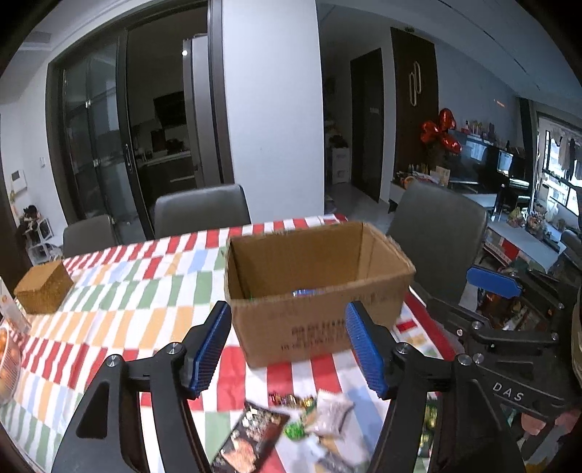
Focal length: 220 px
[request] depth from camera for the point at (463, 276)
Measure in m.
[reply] 0.554 m
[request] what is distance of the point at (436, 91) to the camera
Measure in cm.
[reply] 172.5 cm
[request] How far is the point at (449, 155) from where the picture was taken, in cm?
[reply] 210.6 cm
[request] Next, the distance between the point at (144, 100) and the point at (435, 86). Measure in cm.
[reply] 407.0 cm
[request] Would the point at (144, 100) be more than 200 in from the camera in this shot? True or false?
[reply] False
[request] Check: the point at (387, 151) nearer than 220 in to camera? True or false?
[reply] True
